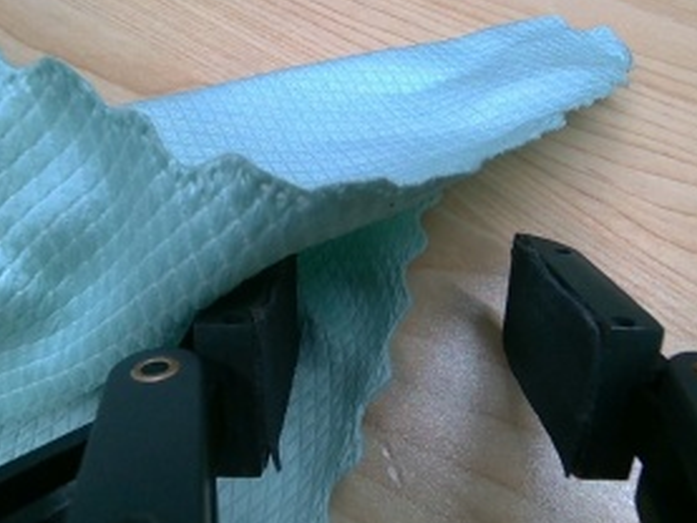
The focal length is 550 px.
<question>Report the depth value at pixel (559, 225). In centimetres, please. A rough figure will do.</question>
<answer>12 centimetres</answer>
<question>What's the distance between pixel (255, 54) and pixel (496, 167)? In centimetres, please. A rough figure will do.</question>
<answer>7 centimetres</answer>
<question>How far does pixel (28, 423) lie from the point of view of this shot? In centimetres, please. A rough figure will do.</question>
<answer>9 centimetres</answer>
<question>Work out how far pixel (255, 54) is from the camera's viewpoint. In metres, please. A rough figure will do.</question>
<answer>0.15 metres</answer>
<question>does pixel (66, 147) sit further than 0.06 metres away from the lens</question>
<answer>yes</answer>
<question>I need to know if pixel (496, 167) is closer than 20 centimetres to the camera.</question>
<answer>yes</answer>
